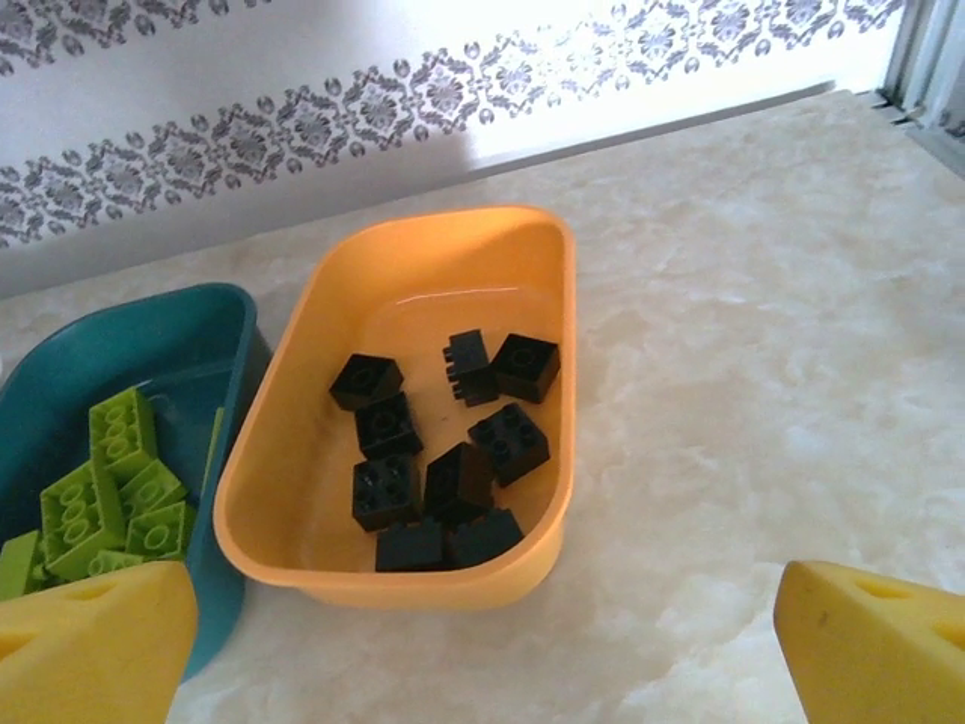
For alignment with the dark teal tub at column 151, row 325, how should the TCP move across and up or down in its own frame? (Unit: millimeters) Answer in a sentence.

Move the gripper 224 mm to the left and 75 mm down.

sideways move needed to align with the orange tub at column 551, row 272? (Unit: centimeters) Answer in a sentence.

Lining my fingers up with the orange tub at column 551, row 272 takes a sideways move of 4.4 cm to the right.

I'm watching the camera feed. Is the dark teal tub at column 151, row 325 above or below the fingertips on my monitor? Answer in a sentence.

The dark teal tub at column 151, row 325 appears above the fingertips in the photo.

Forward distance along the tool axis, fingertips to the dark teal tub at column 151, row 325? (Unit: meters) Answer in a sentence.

Projected onto the approach axis, the distance from the fingertips to the dark teal tub at column 151, row 325 comes to 0.306 m.

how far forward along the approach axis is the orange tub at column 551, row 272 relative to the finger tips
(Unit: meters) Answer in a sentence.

Counting only the direction the gripper points, the orange tub at column 551, row 272 is ahead of the jaw tips by 0.300 m.

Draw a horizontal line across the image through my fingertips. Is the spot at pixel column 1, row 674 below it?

Yes.

